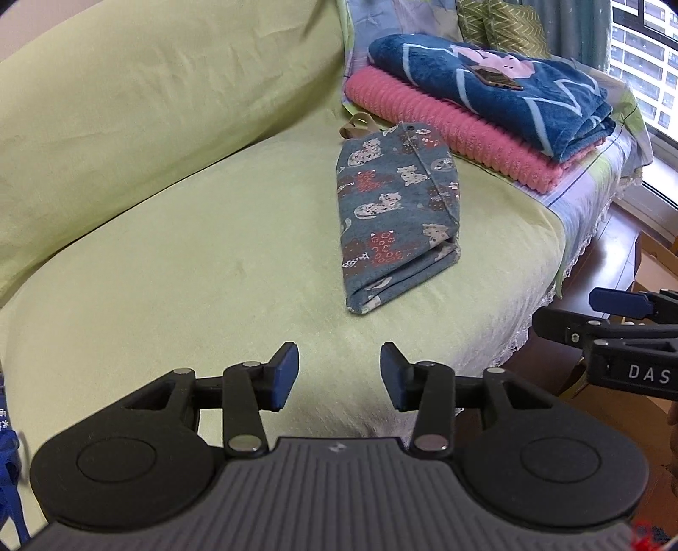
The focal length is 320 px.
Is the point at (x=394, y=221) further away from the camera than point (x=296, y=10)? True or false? false
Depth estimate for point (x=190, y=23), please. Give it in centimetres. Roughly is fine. Point (x=190, y=23) sits about 39 centimeters away.
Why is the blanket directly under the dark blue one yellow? It isn't yellow; the blanket under the dark blue one is pink.
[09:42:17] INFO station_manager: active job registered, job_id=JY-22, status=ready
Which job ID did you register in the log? The registered job ID is JY-22.
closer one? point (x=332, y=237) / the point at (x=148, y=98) Point (x=332, y=237), by the look of it.
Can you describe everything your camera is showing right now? I'm looking at a sofa draped in pale green fabric, with a folded grey cloth item printed with cats lying on the seat. At the far end, a dark blue blanket sits on top of a pink one, near some green patterned cushions and a window. My black gripper is in the foreground, and there are cardboard boxes on the dark floor to the right.
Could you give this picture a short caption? Folded cat-print fabric on a sofa
